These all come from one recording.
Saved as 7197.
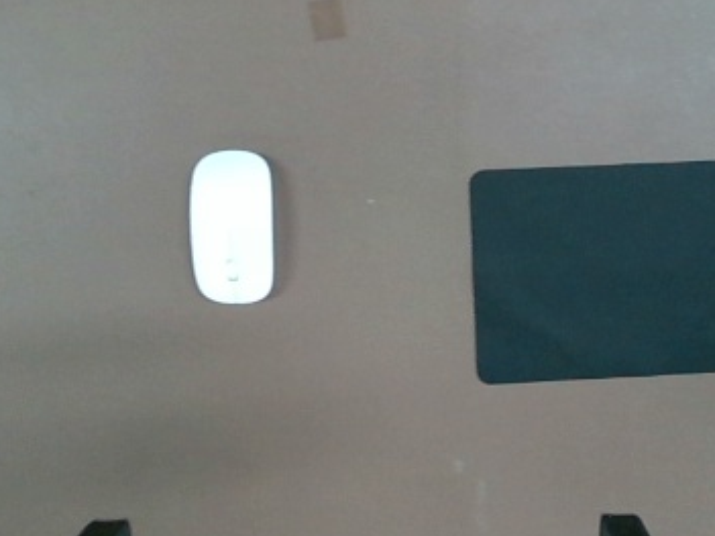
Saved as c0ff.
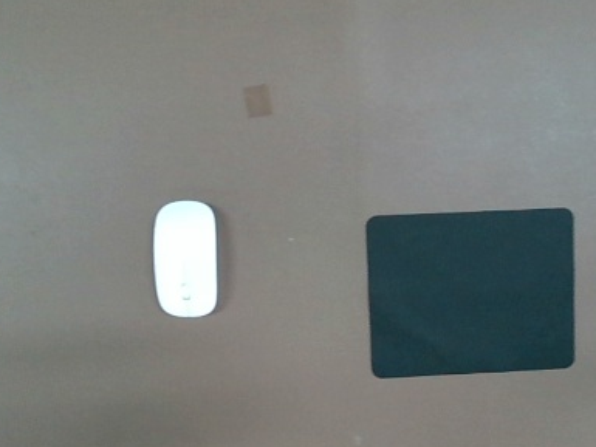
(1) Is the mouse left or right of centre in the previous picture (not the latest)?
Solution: Left
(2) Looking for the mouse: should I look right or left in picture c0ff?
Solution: Left
